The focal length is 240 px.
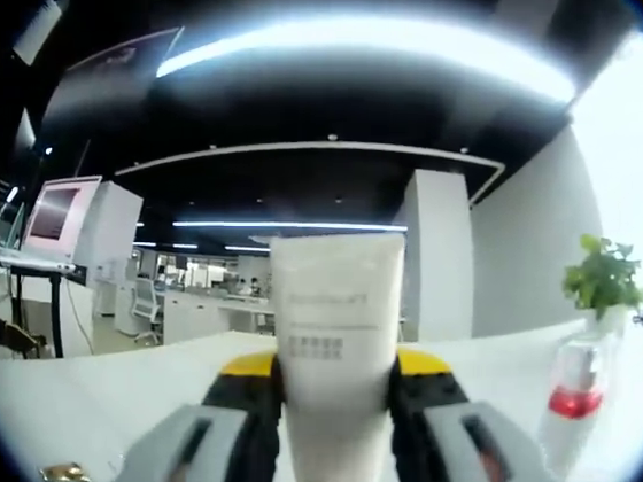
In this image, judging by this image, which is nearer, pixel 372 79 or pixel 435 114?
pixel 372 79

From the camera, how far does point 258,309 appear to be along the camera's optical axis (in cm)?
251.8

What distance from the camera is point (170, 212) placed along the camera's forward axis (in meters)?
4.460

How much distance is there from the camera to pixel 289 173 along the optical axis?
10.858ft

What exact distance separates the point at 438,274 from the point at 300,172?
2260mm

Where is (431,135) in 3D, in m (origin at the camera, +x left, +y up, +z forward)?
(-1.222, 1.203, 2.336)

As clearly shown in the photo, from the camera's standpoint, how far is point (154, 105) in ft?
6.332

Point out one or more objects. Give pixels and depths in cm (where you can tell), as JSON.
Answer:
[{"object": "gold sachet", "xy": [64, 473]}, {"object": "stand", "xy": [35, 264]}, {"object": "white tube", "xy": [337, 309], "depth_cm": 9.3}, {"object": "potted plant", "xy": [602, 277]}, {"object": "red band", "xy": [573, 402]}]

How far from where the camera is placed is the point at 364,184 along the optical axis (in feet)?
11.168

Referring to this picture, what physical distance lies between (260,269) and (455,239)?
369.6cm

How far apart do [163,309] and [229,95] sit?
260.4 centimetres

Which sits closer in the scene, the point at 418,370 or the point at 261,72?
the point at 418,370

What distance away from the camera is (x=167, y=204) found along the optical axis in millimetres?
4229

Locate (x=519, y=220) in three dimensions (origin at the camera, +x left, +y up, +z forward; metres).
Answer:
(-2.333, 0.263, 2.132)

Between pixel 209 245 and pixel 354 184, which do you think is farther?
pixel 209 245

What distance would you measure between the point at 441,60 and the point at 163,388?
214.5 cm

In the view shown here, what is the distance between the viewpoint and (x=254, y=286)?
4742mm

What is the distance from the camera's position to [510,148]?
2.130 m
